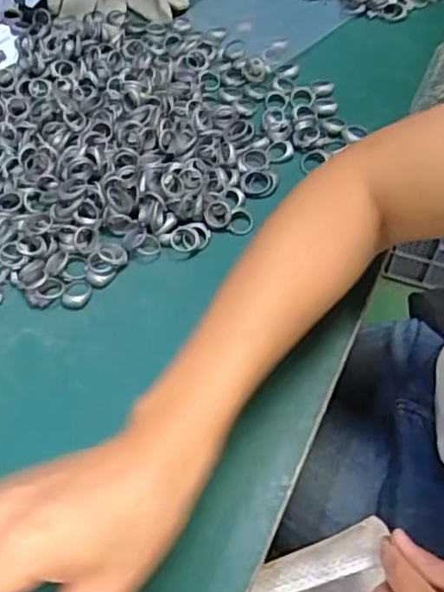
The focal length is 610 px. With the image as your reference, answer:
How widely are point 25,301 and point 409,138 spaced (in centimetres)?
29.2

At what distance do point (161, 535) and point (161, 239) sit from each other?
247 mm

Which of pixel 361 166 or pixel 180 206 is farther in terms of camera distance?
pixel 180 206

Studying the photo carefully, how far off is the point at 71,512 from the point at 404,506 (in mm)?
292

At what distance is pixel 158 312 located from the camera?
0.445m

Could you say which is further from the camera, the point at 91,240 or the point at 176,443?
the point at 91,240

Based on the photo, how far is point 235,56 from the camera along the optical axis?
584mm

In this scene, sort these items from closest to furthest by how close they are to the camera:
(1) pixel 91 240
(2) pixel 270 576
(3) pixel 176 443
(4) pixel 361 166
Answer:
1. (3) pixel 176 443
2. (4) pixel 361 166
3. (2) pixel 270 576
4. (1) pixel 91 240

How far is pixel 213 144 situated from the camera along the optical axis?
50.9cm

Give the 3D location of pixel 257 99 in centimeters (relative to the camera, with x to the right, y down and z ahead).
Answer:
(3.4, -18.3, 55.3)

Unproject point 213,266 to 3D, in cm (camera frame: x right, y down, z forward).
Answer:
(-0.7, -2.3, 45.9)

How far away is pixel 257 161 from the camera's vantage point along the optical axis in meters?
0.509

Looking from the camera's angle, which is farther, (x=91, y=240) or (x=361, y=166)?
(x=91, y=240)

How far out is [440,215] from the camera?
0.357 meters

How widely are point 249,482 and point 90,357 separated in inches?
5.32

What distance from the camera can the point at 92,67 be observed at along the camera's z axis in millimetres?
571

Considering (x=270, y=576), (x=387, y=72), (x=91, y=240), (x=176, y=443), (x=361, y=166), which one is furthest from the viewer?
(x=387, y=72)

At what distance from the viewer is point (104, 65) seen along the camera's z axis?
1.888ft

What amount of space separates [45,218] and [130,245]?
0.233ft

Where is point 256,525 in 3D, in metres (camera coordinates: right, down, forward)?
(0.019, 0.132, 0.370)

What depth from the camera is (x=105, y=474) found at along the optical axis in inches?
10.85

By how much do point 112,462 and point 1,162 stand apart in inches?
13.19

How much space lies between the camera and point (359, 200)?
0.346 metres
